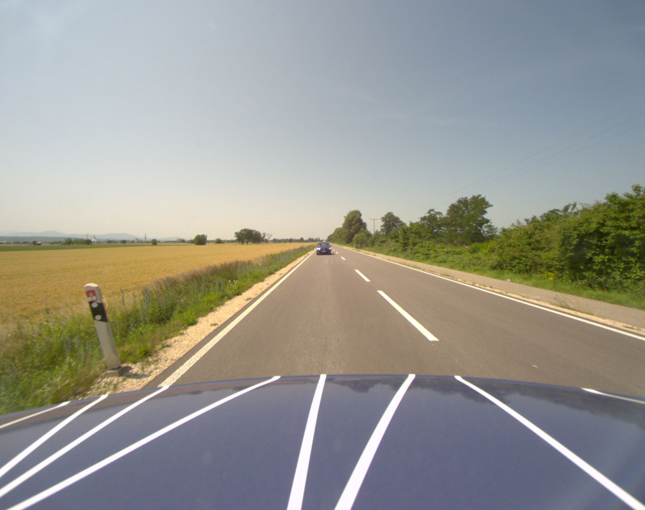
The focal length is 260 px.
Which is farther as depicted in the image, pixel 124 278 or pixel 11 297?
pixel 124 278

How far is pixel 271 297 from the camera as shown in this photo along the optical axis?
8.17m

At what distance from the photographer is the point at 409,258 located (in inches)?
1014

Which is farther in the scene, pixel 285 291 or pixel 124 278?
pixel 124 278

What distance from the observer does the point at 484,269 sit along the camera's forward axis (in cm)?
1534

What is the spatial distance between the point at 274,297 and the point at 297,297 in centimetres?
72

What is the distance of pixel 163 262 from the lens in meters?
28.7

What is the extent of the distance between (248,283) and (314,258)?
15.2m

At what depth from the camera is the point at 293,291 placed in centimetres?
887

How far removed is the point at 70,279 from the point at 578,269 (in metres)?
25.7

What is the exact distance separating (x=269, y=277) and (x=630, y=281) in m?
13.4

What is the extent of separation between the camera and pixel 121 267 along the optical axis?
22.7 meters

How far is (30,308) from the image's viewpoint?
874 cm

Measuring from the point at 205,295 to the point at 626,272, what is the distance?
43.7 ft

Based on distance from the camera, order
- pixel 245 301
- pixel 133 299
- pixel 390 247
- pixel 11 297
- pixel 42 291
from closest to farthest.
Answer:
pixel 133 299 → pixel 245 301 → pixel 11 297 → pixel 42 291 → pixel 390 247

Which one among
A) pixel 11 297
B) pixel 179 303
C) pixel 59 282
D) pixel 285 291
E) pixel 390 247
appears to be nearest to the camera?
pixel 179 303

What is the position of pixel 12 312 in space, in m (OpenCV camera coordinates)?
(-9.85, 1.82, 8.44)

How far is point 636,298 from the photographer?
773cm

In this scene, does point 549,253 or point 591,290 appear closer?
point 591,290

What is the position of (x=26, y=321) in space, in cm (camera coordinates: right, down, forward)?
(-842, 189, 756)

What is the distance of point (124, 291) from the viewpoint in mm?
11581

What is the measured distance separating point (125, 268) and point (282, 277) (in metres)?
16.9

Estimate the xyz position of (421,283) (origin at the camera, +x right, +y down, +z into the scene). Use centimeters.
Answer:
(390, 110, 1034)
